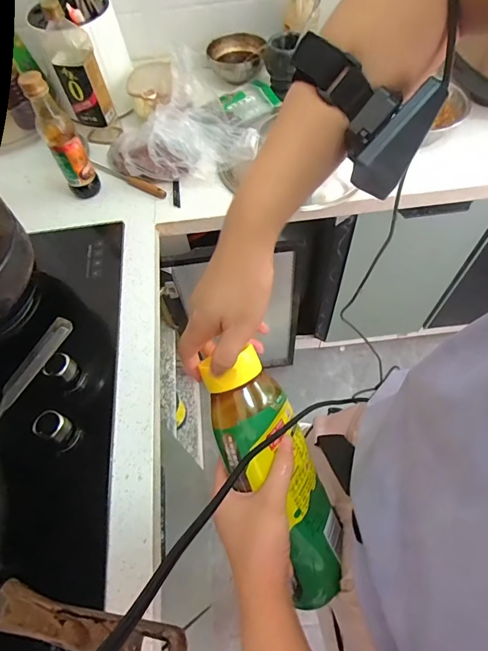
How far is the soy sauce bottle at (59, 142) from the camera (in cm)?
75.1
